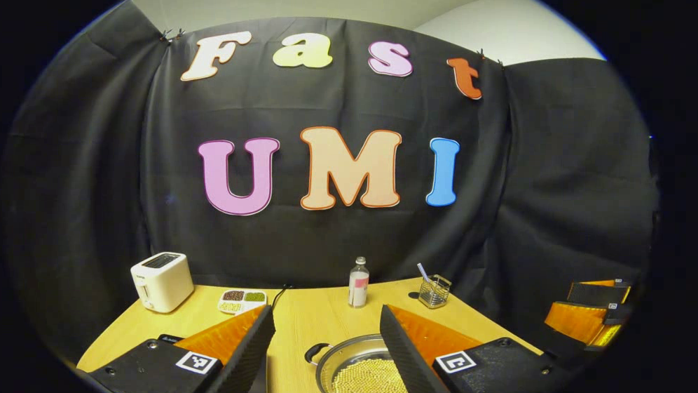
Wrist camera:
Range to the straw at (x=422, y=272)?
662 mm.
Along the viewing direction, how far away is the boxy cream toaster at (x=162, y=281)?
417 mm.
Answer this for the image: the spot at pixel (x=223, y=52) closer to the camera than the wooden table at (x=313, y=317)? Answer yes or no.
No.
the spot at pixel (x=431, y=152) further than 1000 mm from cam
Answer yes or no.
No.
Now find how far the wooden table at (x=313, y=317) is from the straw at (x=422, y=272).
376 mm.
